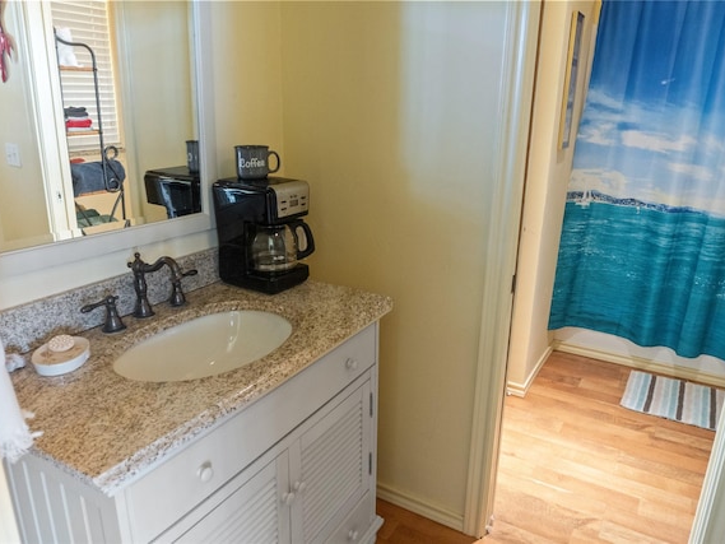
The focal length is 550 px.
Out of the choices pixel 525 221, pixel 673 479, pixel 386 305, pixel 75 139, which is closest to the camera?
pixel 75 139

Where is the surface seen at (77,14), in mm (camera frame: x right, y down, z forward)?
(-650, -586, 1259)

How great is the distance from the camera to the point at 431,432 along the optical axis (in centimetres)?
194

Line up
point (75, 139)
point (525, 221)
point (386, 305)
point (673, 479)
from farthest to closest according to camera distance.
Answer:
point (525, 221) > point (673, 479) > point (386, 305) > point (75, 139)

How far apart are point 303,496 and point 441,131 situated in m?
1.09

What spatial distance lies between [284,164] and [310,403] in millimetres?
938

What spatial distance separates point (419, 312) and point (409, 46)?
83 cm

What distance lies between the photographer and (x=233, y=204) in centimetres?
159

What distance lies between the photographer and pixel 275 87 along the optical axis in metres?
1.86

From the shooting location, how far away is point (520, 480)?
2.24m

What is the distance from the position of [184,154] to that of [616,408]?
242 cm

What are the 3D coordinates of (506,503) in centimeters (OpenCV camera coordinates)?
(55, 89, 210)

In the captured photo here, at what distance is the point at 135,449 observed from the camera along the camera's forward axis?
0.89 m

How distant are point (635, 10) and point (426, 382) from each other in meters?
2.16

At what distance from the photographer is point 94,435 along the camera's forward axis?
36.8 inches

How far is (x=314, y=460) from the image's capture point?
1.42 metres

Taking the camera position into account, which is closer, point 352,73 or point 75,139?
point 75,139

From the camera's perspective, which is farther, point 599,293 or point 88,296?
point 599,293

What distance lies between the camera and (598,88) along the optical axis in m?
2.85

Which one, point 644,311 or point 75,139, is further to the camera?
point 644,311

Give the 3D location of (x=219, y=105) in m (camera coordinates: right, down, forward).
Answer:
(-0.43, -0.50, 1.66)

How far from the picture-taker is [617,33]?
9.01ft

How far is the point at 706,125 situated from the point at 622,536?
1.96m
